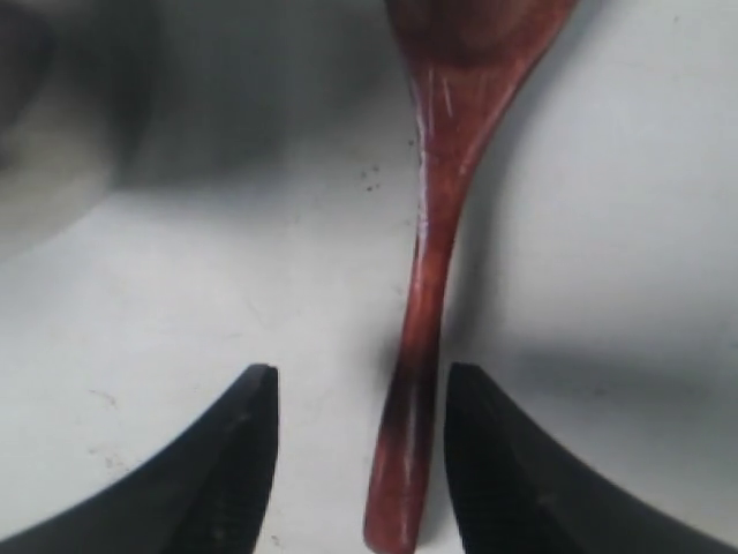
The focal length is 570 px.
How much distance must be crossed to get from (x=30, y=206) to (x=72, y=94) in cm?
3.4

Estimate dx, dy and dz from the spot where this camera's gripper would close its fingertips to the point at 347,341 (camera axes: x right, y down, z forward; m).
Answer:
(-0.004, -0.010, 0.020)

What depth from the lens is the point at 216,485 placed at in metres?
0.07

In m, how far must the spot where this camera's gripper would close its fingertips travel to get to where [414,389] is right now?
0.02

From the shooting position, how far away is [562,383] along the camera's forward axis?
0.441ft

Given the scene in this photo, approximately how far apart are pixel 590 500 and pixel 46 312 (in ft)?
0.46

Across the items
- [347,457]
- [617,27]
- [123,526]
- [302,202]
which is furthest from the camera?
[347,457]

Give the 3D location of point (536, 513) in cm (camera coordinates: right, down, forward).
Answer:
(2.0, 3.1, 6.8)

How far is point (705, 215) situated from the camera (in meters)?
0.12

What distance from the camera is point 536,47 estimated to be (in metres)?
0.11

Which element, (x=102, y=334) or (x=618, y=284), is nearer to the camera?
(x=618, y=284)

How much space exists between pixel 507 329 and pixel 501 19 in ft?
0.22

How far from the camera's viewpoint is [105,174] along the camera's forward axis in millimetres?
136

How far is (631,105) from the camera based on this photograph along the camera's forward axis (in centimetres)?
11.4

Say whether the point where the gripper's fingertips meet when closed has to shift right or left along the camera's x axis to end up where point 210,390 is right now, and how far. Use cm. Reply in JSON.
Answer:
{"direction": "left", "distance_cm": 4.1}

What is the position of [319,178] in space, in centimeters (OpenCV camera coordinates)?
(-1.1, -1.7, 12.9)

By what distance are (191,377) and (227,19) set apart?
90 mm

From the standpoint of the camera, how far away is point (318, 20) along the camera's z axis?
0.390ft

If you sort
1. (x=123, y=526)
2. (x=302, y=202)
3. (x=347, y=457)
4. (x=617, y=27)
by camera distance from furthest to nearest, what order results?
(x=347, y=457) → (x=302, y=202) → (x=617, y=27) → (x=123, y=526)

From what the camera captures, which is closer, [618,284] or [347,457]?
[618,284]

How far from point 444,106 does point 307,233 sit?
44 millimetres

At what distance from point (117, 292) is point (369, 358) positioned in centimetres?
6.7

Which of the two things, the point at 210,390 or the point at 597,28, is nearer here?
the point at 597,28

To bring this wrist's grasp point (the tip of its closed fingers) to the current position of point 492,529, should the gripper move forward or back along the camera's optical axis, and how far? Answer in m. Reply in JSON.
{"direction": "back", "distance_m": 0.035}

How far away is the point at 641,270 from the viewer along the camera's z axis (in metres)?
0.12

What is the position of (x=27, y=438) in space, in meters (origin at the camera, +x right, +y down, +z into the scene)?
(-0.100, 0.054, 0.168)

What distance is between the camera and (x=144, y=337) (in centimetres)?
15.0
